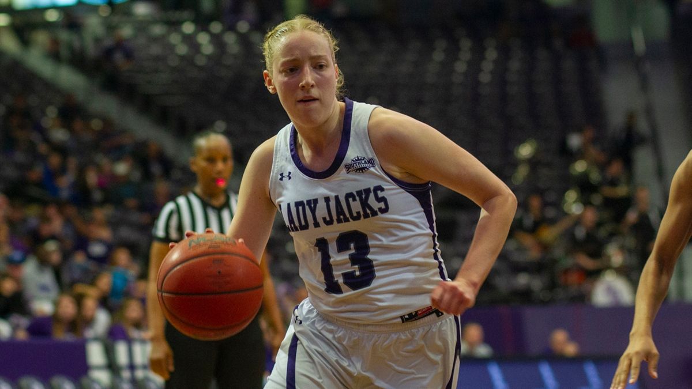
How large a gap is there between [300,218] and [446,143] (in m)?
0.59

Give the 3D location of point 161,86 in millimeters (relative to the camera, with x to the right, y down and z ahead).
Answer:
(-3325, -1940, 34937)

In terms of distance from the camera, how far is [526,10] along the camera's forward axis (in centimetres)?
4287

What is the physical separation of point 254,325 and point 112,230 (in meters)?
14.5

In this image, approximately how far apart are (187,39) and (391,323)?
32.4m

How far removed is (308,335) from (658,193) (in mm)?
25688

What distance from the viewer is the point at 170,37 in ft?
126

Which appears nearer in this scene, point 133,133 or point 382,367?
point 382,367

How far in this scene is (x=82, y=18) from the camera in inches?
1462

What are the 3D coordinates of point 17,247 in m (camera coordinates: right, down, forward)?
(-3.49, 0.56, 20.61)

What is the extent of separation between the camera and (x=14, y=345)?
14.6 meters

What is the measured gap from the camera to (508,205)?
20.0 ft

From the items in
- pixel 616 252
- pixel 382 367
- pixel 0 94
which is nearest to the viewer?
pixel 382 367

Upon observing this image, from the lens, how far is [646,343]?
20.1ft

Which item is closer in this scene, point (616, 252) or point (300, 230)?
point (300, 230)

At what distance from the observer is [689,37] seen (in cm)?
4100

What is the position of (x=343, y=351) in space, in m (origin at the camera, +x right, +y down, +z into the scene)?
(-0.01, 0.52, 6.46)

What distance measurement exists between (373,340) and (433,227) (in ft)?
1.58

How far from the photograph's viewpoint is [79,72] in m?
34.6

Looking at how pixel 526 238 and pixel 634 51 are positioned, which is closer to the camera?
pixel 526 238

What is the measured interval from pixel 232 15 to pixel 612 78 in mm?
7939

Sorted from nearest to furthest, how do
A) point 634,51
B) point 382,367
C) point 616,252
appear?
point 382,367 < point 616,252 < point 634,51

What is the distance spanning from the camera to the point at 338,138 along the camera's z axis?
6562 millimetres
